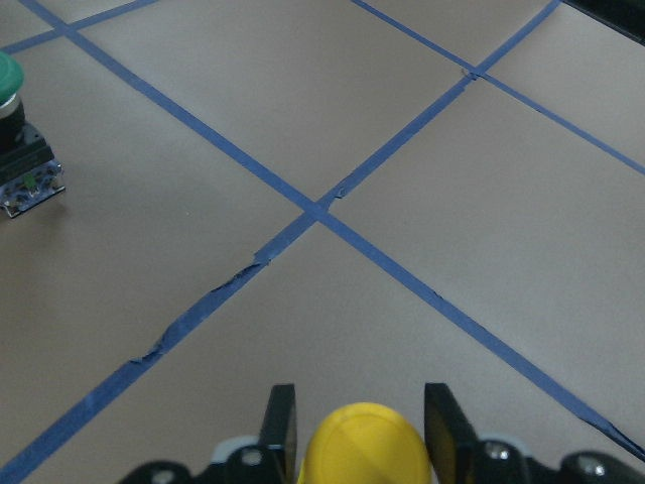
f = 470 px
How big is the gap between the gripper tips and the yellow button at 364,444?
0.018 m.
